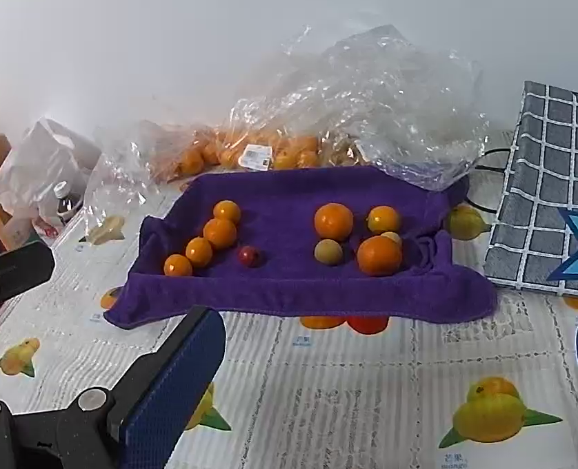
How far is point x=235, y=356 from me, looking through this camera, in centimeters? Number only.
37.5

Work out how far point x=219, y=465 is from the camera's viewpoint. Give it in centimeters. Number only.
28.9

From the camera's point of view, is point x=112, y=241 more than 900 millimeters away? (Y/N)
N

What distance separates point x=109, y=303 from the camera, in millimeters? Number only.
463

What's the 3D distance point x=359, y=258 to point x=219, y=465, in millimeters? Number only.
228

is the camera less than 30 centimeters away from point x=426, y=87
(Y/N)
N

